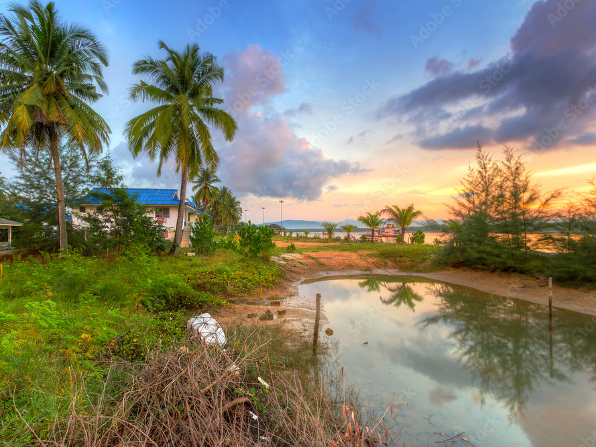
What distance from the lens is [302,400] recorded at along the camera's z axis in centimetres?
328

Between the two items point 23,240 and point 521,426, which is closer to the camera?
point 521,426

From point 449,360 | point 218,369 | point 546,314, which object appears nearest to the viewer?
point 218,369

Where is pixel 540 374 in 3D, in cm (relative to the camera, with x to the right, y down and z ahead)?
(532, 331, 637)

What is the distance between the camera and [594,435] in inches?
176

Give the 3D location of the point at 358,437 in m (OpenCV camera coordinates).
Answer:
(0.66, 2.34, 3.14)

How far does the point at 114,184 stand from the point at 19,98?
4.96 metres

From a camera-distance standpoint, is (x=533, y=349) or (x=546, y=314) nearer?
(x=533, y=349)

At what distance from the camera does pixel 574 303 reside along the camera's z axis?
1105 cm

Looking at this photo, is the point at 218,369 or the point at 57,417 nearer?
the point at 57,417

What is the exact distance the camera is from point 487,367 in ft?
21.8

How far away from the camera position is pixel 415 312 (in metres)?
10.9

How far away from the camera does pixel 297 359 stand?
5.82 m

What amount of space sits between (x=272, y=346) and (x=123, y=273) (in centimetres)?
517

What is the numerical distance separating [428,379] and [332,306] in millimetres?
5314

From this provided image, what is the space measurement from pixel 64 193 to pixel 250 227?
10071 millimetres

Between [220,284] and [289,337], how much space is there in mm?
4607

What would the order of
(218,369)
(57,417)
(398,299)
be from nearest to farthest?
(57,417) < (218,369) < (398,299)

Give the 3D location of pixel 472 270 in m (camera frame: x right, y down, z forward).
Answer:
(10.19, 2.75, 16.95)

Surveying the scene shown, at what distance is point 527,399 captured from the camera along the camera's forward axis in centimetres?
541

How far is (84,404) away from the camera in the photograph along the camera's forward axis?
9.61ft

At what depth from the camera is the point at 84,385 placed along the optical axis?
3.06 meters

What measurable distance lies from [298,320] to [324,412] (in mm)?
4728
